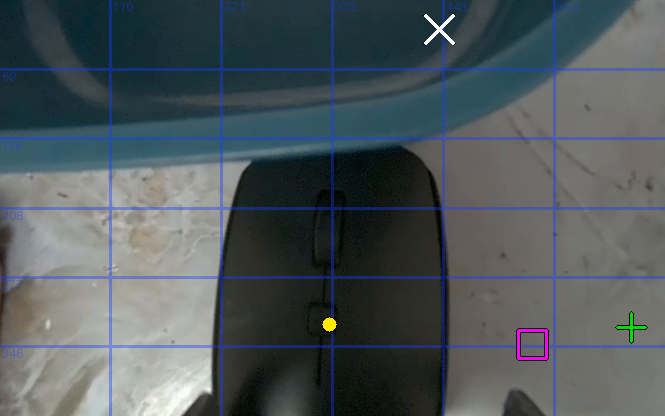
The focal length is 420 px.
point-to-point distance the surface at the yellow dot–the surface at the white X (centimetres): 7.6
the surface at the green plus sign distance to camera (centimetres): 11.2
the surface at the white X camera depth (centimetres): 10.7
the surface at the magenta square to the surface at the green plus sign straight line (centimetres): 2.7
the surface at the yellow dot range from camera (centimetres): 9.7
